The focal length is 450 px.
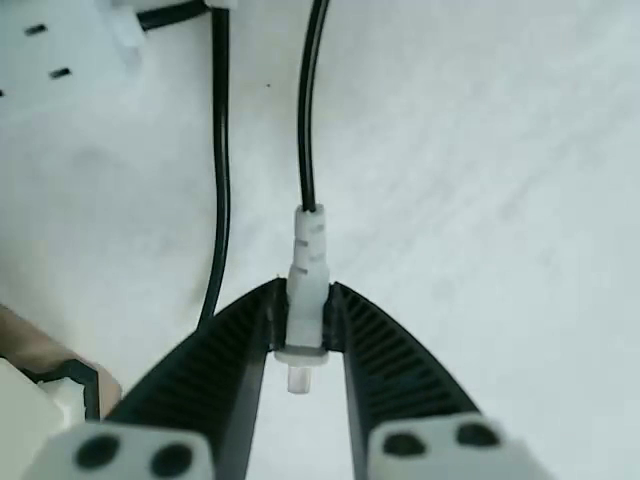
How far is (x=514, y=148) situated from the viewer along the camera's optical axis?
0.161 meters

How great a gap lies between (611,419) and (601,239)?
105 millimetres

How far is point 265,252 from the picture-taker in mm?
183

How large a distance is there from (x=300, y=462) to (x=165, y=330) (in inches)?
4.20

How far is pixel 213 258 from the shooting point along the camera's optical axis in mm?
185

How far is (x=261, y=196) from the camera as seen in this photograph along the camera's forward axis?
172 mm

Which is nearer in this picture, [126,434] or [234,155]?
[126,434]

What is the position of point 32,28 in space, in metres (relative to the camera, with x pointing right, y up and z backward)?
(-0.083, 0.060, -0.134)

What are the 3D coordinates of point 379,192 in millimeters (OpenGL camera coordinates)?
(24, 15, -170)

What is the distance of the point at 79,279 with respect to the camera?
0.191 metres

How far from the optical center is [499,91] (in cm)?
15.2

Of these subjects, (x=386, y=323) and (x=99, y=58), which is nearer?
(x=386, y=323)

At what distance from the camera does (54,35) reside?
135mm

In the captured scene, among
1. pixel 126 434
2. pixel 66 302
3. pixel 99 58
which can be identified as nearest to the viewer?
pixel 126 434

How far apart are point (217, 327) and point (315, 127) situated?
8.1 cm

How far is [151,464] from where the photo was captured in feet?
0.229

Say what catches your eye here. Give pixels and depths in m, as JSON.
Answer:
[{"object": "white plug", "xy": [308, 256], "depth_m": 0.129}, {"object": "outlet socket", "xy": [49, 39], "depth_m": 0.136}]

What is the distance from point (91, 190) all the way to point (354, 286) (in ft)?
0.358
